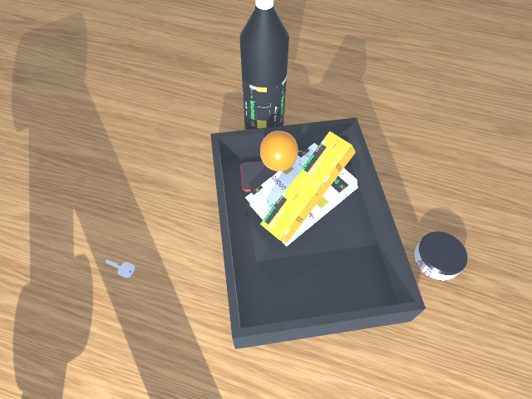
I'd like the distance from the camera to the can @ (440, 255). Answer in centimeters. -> 72
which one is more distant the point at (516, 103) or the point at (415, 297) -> point at (516, 103)
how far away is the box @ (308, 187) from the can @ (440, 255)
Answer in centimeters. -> 27
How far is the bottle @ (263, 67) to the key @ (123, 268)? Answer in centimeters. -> 44
